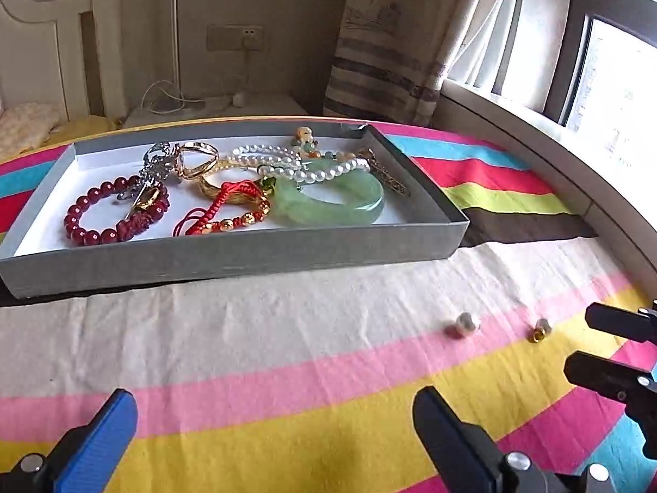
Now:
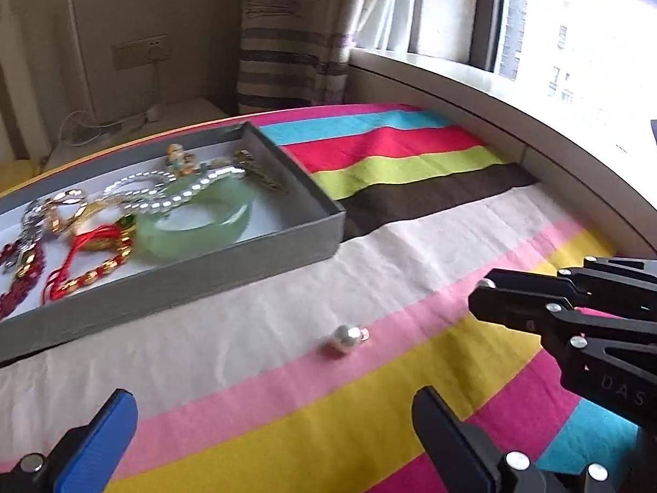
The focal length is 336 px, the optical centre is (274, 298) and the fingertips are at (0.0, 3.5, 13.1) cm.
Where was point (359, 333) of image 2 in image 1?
[477, 322]
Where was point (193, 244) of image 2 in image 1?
[334, 217]
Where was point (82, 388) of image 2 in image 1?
[219, 327]
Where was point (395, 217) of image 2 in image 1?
[492, 238]
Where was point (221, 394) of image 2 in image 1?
[366, 352]
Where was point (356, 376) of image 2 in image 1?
[471, 357]
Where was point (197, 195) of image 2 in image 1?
[337, 177]
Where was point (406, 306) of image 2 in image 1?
[504, 311]
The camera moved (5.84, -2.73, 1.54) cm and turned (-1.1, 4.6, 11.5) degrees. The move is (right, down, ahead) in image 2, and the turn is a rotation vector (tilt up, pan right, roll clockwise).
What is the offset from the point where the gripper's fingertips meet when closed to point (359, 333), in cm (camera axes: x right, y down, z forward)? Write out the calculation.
In image 1: (477, 322)
Lens distortion: too large to triangulate
Depth ~ 15.0 cm
Right of the camera = (x - centre x) * depth / focal length = (359 - 274) * 15.0 / 336 = 3.8 cm
Down from the camera = (y - centre y) * depth / focal length = (333 - 298) * 15.0 / 336 = 1.6 cm
Offset = (right, down, depth) - fingertips = (3.8, 1.6, 15.0) - (0.0, 3.5, 13.1) = (3.8, -1.9, 1.9) cm
Between the fingers? no
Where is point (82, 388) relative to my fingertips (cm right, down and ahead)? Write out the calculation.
In image 1: (219, 327)
Lens distortion: too large to triangulate
Depth ~ 14.2 cm
Right of the camera ~ -9.5 cm
Down from the camera ~ 4.4 cm
Offset = (right, down, depth) - fingertips = (-9.5, 4.4, 14.2) - (0.0, 3.5, 13.1) = (-9.5, 0.9, 1.1) cm
Between the fingers? no
